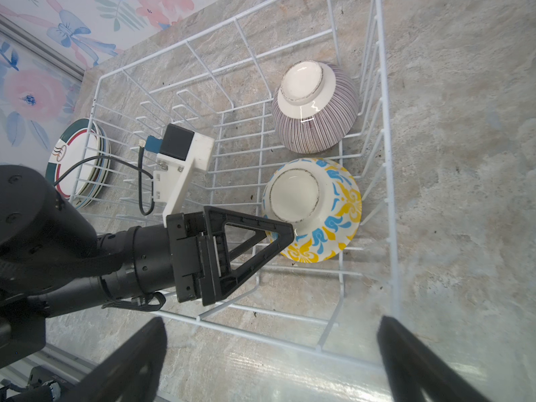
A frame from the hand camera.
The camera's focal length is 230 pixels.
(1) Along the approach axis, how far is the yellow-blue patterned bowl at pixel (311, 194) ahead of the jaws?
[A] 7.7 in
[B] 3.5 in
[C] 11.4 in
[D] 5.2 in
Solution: [D]
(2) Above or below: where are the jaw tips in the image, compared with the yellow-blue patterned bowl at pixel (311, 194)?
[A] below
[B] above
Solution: [A]
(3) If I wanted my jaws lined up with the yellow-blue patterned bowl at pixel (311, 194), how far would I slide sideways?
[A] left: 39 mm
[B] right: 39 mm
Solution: [B]
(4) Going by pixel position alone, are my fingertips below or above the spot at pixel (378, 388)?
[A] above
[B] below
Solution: [A]
